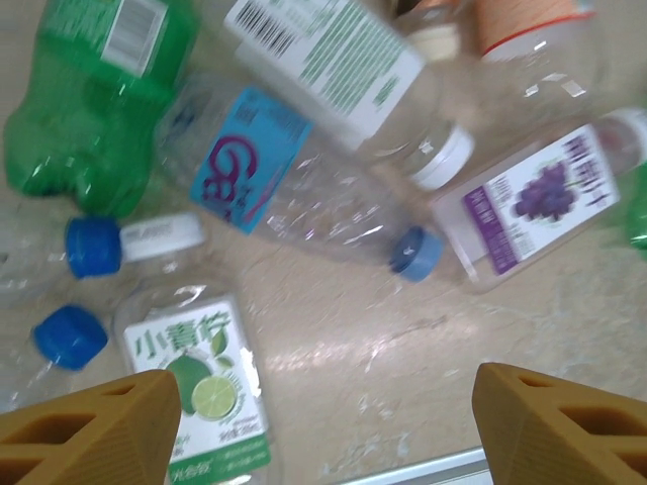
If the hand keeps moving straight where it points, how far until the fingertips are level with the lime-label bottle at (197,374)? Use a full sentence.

The lime-label bottle at (197,374) lies ahead of the gripper tips, along the gripper axis, by 0.079 m.

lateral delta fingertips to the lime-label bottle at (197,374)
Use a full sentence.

The horizontal offset in the image from the tool tip to the lime-label bottle at (197,374) is 0.063 m to the left.

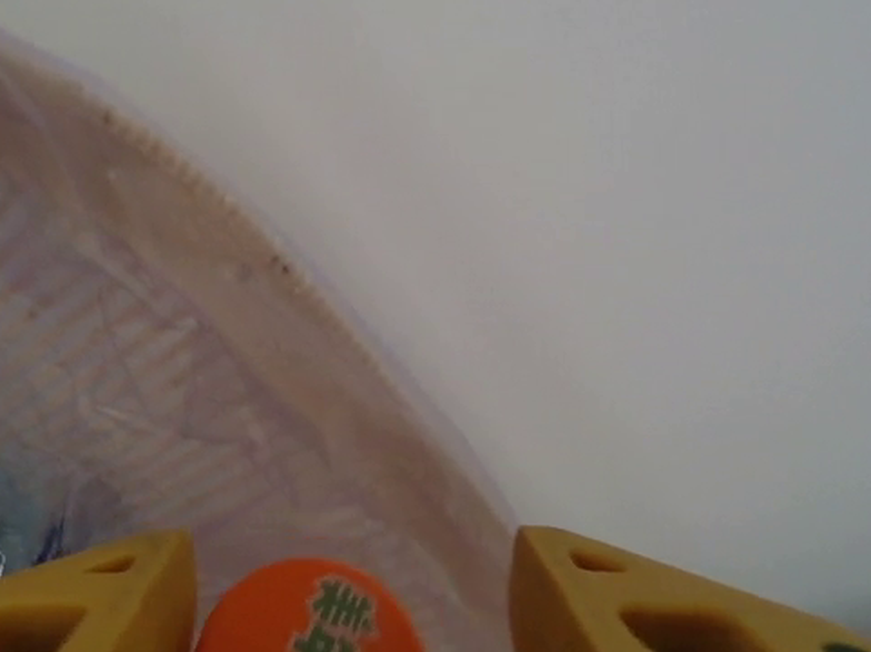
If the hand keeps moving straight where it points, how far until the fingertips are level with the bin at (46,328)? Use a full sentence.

The bin at (46,328) lies ahead of the gripper tips, along the gripper axis, by 0.040 m.

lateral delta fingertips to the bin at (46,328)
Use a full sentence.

The horizontal offset in the image from the tool tip to the bin at (46,328) is 0.054 m to the left.

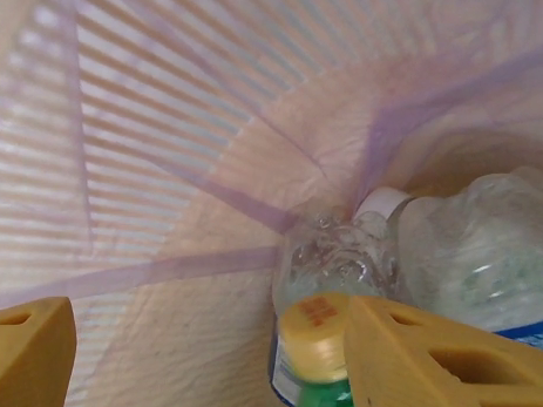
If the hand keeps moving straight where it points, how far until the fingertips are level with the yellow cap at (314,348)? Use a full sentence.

The yellow cap at (314,348) lies ahead of the gripper tips, along the gripper axis, by 0.037 m.

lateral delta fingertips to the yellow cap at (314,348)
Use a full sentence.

The horizontal offset in the image from the tool tip to the yellow cap at (314,348) is 0.034 m to the right.

